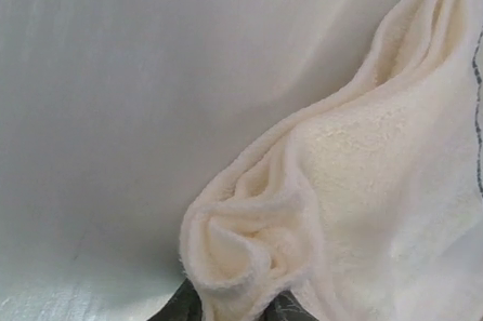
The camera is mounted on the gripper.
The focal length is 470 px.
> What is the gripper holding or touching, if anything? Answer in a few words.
A bunched-up cream towel
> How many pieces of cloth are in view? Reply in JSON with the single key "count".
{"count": 1}
> Is the cream towel @ x=384, y=170 left or right of the robot hand?
right
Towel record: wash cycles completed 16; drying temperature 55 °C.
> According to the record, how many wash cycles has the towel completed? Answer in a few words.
16 wash cycles
> Given the gripper's current pointing direction, how far ahead of the fingertips is the cream towel @ x=384, y=170? In centimetres, please.
3.6
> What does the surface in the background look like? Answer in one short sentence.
It is a plain, smooth, pale grey surface with a slight shine.
